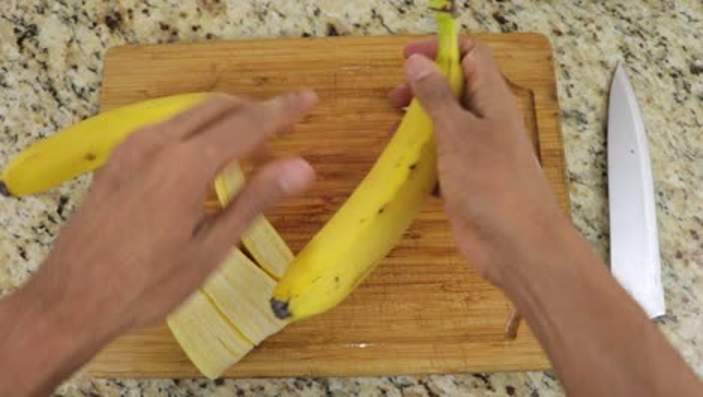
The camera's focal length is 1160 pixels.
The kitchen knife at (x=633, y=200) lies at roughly 901 millimetres from the camera.
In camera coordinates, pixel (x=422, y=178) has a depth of 806 millimetres.
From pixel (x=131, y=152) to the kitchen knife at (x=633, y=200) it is 399 millimetres.
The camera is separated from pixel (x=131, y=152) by 723 millimetres.
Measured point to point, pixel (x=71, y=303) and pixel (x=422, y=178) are 255 millimetres apart.
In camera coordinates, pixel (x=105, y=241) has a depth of 705 millimetres.
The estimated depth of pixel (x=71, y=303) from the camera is 699 millimetres.
